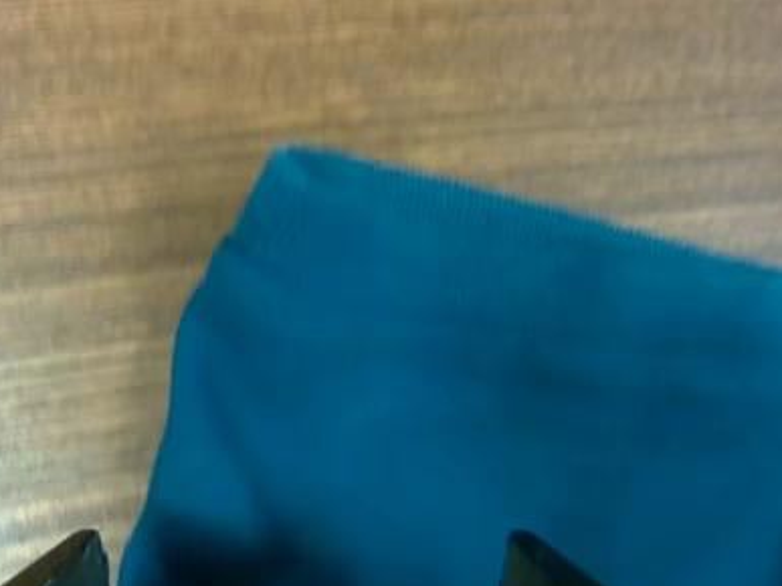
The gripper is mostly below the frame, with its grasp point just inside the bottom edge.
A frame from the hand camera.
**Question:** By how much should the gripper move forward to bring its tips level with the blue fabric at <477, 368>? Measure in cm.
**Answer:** 4.3 centimetres.

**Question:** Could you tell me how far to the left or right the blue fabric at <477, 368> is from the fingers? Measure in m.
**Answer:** Right by 0.034 metres.

